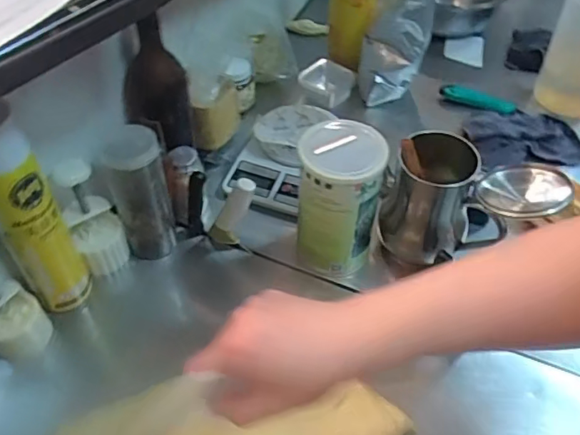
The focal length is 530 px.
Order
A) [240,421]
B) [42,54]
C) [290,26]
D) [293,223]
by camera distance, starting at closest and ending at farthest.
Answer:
[240,421] → [42,54] → [293,223] → [290,26]

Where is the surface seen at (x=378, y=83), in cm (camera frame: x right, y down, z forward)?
(15.4, -23.3, 90.8)

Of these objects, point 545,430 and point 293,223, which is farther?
point 293,223

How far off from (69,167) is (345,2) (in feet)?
1.678

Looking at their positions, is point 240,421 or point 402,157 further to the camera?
point 402,157

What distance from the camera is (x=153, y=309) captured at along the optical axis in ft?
2.634

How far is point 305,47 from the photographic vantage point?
1.051 metres

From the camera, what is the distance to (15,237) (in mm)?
560

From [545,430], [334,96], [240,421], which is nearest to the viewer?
[240,421]

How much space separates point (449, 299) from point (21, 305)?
496mm

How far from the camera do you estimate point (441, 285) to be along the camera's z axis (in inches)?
14.30

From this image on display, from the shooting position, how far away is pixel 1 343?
609mm

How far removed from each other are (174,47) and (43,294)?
1.172 ft

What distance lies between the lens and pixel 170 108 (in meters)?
0.720

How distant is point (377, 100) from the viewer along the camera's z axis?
36.76 inches

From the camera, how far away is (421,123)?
0.945 meters

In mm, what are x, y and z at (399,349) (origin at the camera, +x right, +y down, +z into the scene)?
(75, 90, 360)

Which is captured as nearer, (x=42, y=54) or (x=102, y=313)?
(x=42, y=54)

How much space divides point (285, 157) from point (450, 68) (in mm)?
393

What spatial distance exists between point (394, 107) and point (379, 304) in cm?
64.7

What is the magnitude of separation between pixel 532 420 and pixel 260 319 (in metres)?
0.415

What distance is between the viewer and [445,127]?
94.4 cm

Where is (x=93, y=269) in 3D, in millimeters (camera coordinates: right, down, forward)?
(-260, 69, 707)
